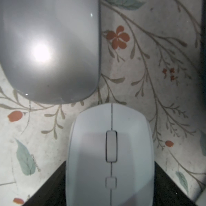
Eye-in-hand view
The lateral shift required before the jaws line up with the silver mouse at (44, 53) is 3.6 centimeters to the left.
From the wrist cam's viewpoint, getting the tool on the silver mouse at (44, 53) means going up.
The depth of the silver mouse at (44, 53) is 6.1 centimeters.
